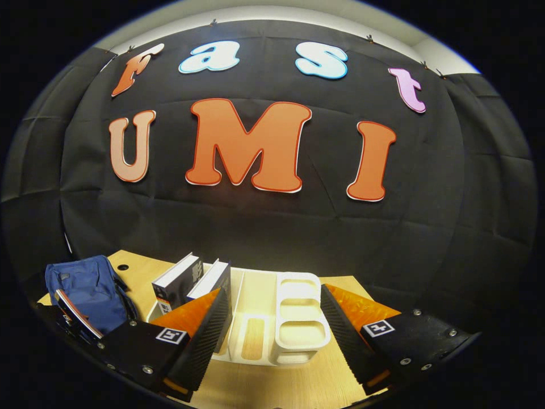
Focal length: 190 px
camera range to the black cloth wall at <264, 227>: 58.6 cm.
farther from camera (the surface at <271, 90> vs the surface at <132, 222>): The surface at <132, 222>.
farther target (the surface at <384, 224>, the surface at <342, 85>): The surface at <384, 224>.
